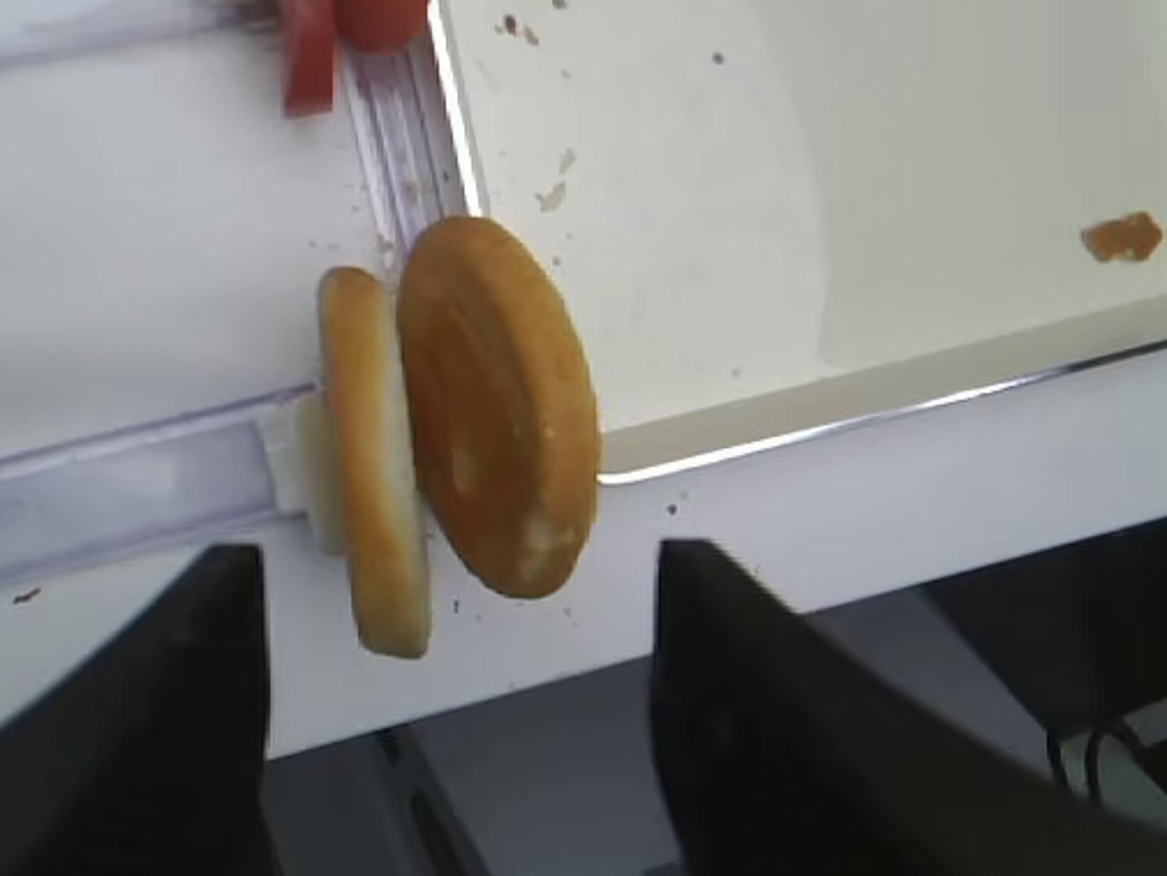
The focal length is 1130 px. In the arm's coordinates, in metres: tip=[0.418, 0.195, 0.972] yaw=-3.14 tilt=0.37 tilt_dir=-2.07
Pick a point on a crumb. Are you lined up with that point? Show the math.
Crumb: at (1133, 236)
Going straight down, the gripper lands at: (359, 475)
Gap right in the picture ≈ 0.256 m
Gap up in the picture ≈ 0.055 m
Picture right, in the arm's axes = (cos(yaw), sin(yaw)) = (cos(-3.14), sin(-3.14)) = (-1.000, -0.002)
Picture up, in the arm's axes = (-sin(yaw), cos(yaw)) = (0.002, -1.000)
Move = gap right × picture right + gap up × picture up = 0.256 × (-1.000, -0.002) + 0.055 × (0.002, -1.000) = (-0.256, -0.056) m
Goal = tip + move = (0.418, 0.195) + (-0.256, -0.056) = (0.162, 0.139) m
Length of the move = √((-0.256)² + (-0.056)²) = 0.262 m
Lined up (within 0.02 m)? 0.262 ≥ 0.02, so no
